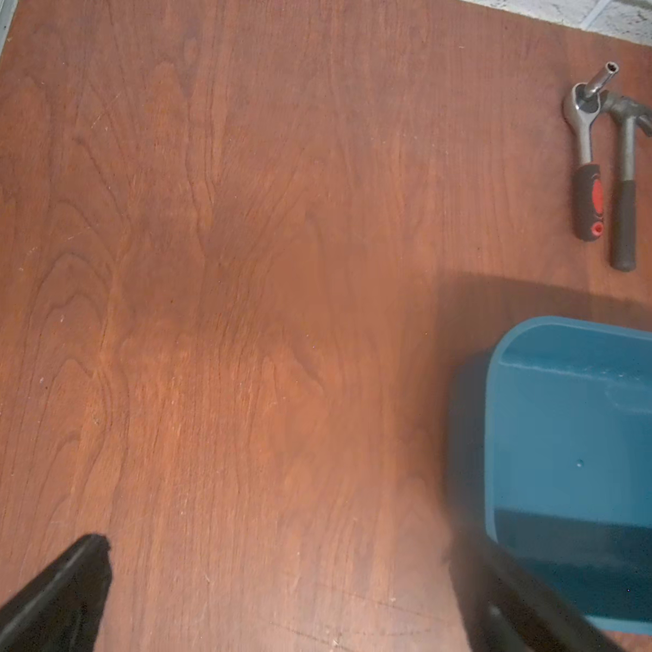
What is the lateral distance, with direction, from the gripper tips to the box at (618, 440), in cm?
From here, 26.5 cm right.
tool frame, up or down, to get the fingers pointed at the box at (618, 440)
Go down.
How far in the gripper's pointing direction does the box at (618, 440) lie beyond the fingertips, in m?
0.161 m.
